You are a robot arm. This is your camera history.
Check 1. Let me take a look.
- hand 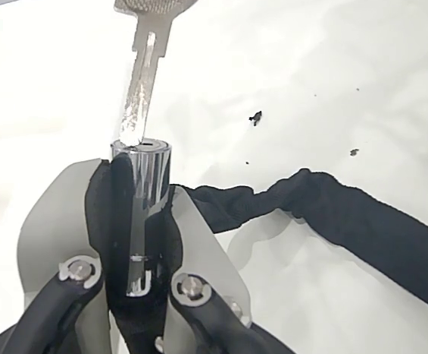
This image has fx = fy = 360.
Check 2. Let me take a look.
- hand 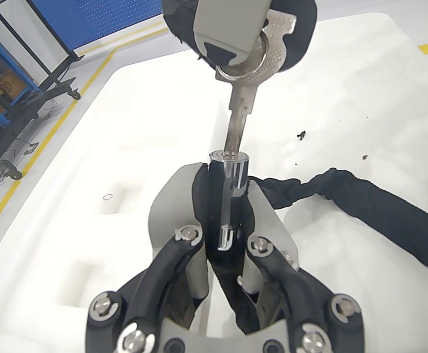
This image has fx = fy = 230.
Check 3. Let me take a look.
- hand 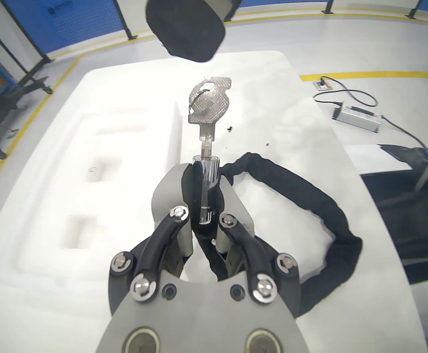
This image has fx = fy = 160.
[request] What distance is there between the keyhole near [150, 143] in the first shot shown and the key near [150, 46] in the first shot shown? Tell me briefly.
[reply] Looks like 0.03 meters.
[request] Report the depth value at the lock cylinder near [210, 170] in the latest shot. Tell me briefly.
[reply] Its depth is about 0.11 meters.
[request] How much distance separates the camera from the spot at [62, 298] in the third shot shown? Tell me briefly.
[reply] It's about 0.14 meters away.
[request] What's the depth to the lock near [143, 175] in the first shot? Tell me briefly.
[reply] Around 0.11 meters.
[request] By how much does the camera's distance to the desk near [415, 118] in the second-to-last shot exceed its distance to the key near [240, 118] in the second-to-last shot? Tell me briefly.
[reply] 0.14 meters.
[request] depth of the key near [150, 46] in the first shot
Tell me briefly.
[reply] Looks like 0.11 meters.
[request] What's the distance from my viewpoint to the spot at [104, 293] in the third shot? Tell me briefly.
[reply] Around 0.14 meters.
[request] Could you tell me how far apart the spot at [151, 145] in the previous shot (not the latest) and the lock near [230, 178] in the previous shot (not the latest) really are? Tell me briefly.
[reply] My estimate is 0.21 meters.
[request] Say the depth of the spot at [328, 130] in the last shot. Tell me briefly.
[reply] Maybe 0.28 meters.
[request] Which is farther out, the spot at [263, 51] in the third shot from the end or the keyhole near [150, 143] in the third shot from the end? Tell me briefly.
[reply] The spot at [263, 51] in the third shot from the end is further.
